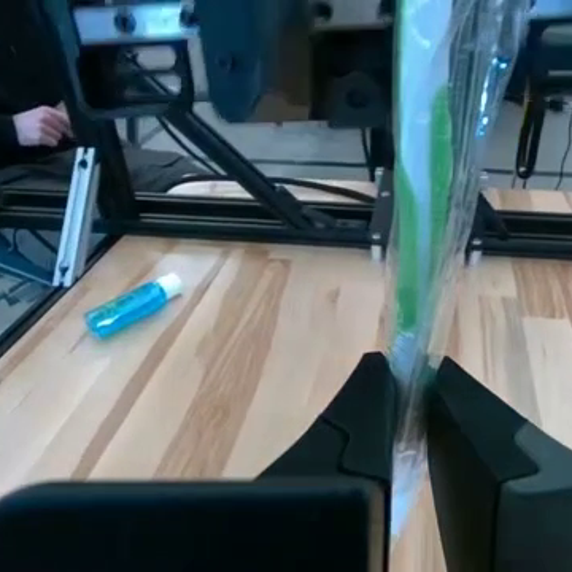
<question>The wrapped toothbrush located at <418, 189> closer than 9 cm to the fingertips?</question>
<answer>yes</answer>
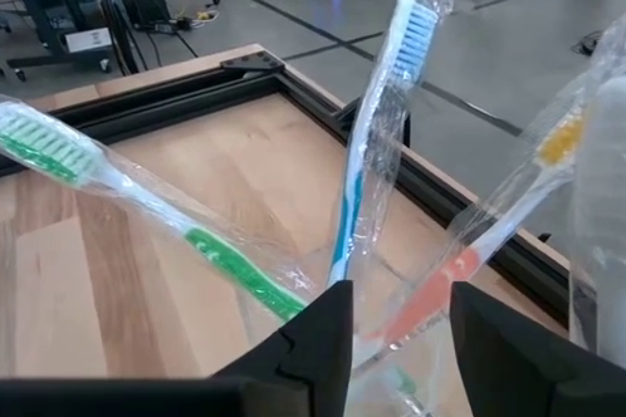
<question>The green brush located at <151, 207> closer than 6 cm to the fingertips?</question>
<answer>no</answer>
